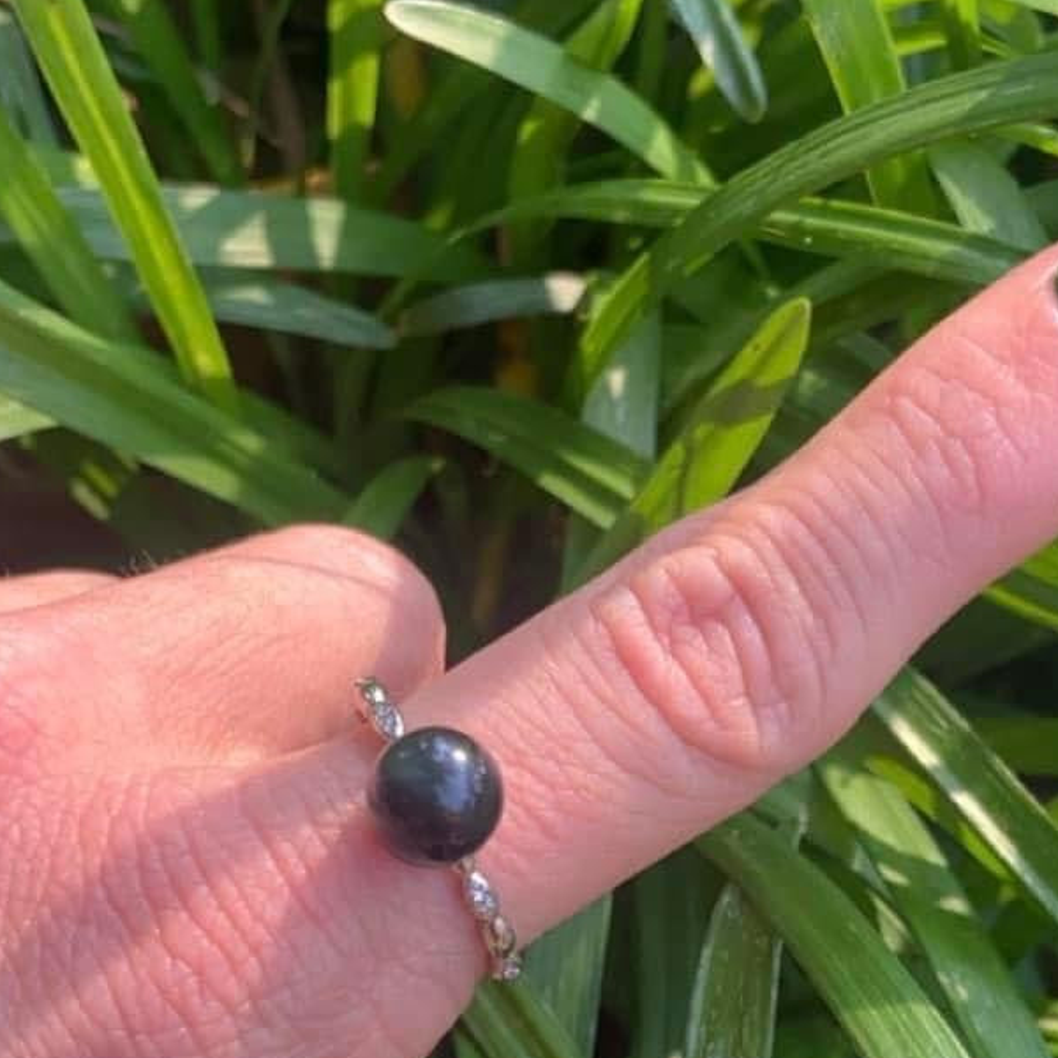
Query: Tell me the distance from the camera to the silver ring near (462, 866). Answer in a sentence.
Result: The distance from the camera to the silver ring near (462, 866) is 16.4 cm.
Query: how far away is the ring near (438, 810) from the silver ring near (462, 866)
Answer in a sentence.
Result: A straight line from the silver ring near (462, 866) to the ring near (438, 810) would be 0.8 cm long.
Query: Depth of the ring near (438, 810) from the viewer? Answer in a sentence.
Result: The ring near (438, 810) has a depth from the camera of 15.7 cm.
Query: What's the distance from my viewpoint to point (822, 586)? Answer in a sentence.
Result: Measured from the camera, point (822, 586) is 16.7 cm away.
